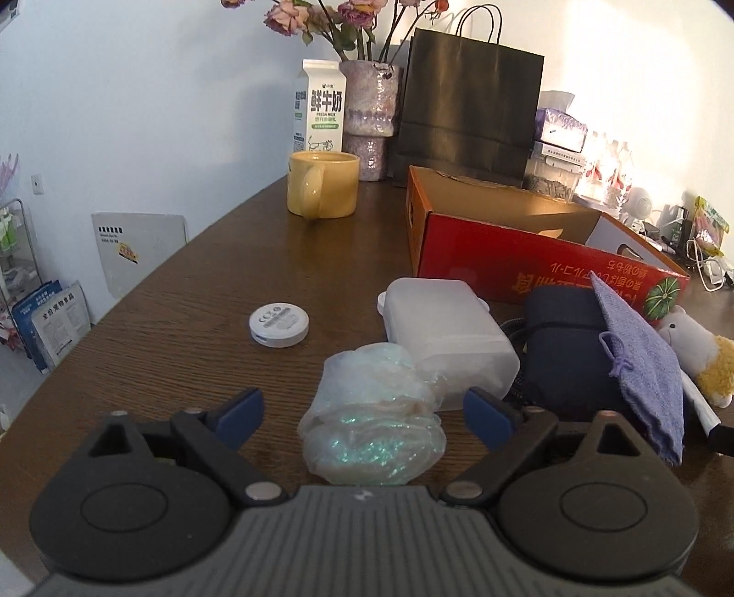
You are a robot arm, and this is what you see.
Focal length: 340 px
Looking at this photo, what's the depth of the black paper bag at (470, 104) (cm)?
Approx. 53.8 centimetres

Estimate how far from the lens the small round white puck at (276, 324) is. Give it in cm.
Approx. 22.4 centimetres

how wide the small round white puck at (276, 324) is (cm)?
Approx. 4.0 centimetres

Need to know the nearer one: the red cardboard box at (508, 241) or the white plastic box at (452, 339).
The white plastic box

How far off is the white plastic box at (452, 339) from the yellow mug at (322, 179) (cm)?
Approx. 27.2 centimetres

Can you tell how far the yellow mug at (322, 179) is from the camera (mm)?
Approx. 373 millimetres

